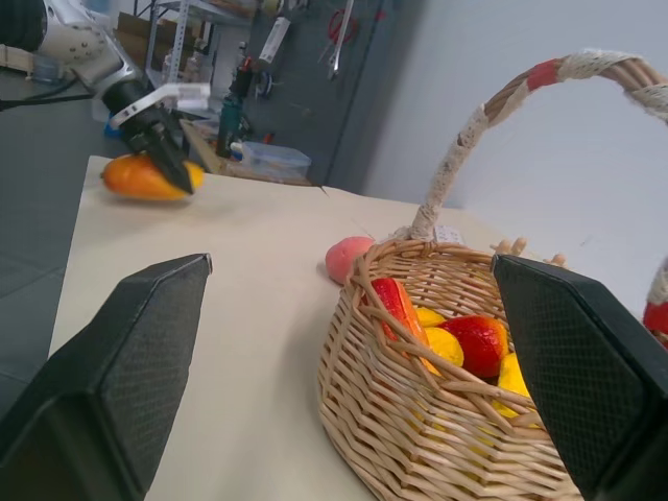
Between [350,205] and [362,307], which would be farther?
[350,205]

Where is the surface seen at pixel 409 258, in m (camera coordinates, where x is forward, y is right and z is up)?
(0.340, 0.065, -0.007)

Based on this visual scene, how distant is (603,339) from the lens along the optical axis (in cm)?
6.3

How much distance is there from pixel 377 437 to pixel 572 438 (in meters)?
0.169

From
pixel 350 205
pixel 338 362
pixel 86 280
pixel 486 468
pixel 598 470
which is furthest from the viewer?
pixel 350 205

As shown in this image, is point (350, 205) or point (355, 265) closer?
point (355, 265)

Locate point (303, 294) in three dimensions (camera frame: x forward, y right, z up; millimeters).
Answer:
(406, -26, -44)

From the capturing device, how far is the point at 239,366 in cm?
29.5

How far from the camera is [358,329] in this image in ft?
0.765

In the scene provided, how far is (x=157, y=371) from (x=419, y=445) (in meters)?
0.169

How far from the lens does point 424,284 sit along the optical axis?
0.354m

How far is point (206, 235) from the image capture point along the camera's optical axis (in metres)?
0.457

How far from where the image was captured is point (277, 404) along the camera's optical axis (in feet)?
0.891

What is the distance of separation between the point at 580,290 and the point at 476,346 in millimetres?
271

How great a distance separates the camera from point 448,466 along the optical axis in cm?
19.8

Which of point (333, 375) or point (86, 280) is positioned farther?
point (86, 280)

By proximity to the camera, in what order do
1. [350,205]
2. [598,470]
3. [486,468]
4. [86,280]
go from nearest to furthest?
[598,470]
[486,468]
[86,280]
[350,205]

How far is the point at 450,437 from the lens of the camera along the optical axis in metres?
0.194

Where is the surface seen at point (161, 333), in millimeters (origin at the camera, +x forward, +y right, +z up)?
(71, -29, -15)

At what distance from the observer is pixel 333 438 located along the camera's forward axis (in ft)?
0.819

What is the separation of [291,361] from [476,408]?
0.159 m

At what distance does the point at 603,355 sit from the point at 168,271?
0.248 ft

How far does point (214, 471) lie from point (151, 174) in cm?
33.7
